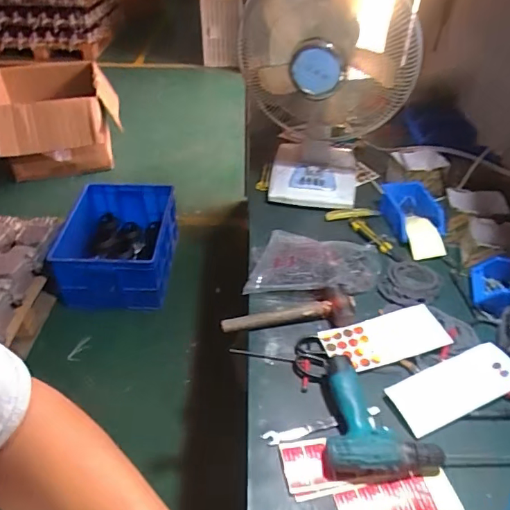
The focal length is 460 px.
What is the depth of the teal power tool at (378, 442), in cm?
77.5
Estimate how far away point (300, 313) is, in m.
0.94
